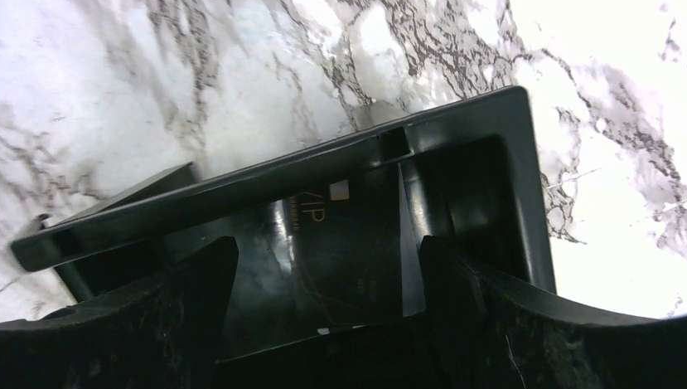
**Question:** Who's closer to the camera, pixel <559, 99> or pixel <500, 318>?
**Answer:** pixel <500, 318>

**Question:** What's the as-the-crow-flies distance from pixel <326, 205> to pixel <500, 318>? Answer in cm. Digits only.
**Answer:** 10.6

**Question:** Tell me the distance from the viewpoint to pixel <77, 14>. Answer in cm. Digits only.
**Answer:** 15.0

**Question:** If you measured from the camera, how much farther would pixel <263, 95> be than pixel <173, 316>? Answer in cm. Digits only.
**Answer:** 6.8

